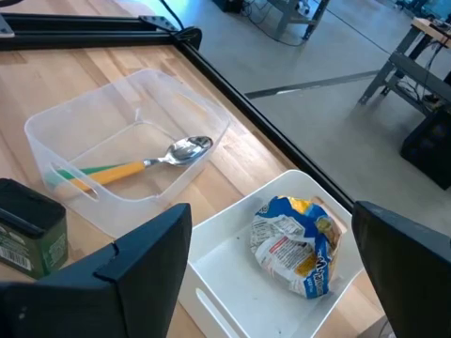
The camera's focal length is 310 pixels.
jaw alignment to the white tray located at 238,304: Left by 2.4 cm, then down by 19.2 cm.
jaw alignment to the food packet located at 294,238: Right by 3.4 cm, then down by 12.1 cm.
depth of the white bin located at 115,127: 41.3 cm.
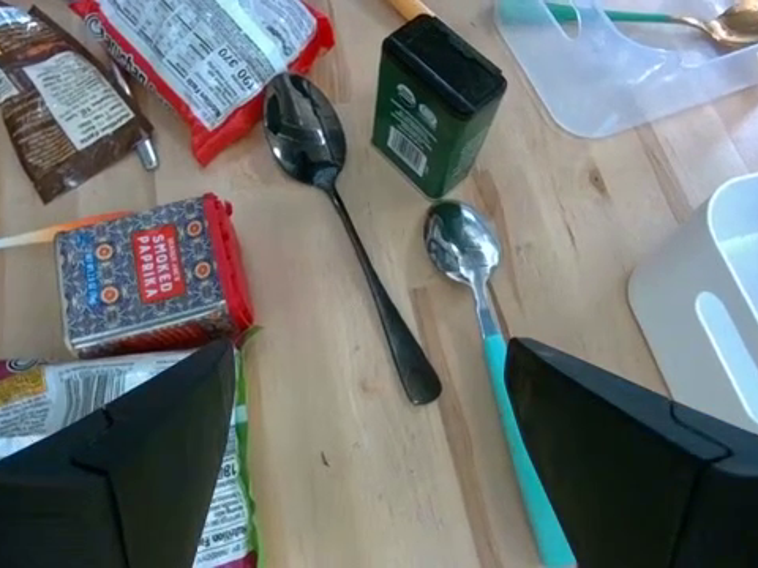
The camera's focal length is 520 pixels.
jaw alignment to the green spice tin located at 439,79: Right by 3.7 cm, then up by 6.0 cm.
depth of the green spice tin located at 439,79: 23.0 cm.
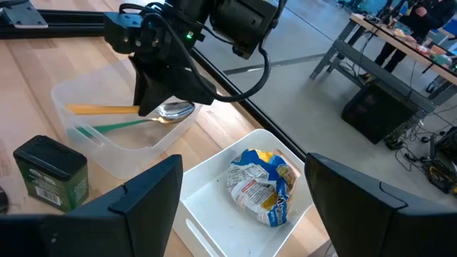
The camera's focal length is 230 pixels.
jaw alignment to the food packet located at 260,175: Right by 3.3 cm, then down by 11.1 cm.
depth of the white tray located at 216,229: 32.3 cm.
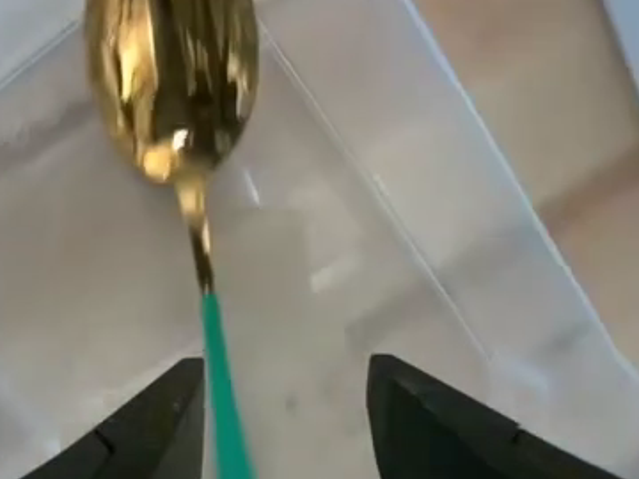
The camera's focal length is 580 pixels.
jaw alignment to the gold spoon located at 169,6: Left by 2.4 cm, then up by 6.8 cm.
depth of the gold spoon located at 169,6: 12.0 cm.
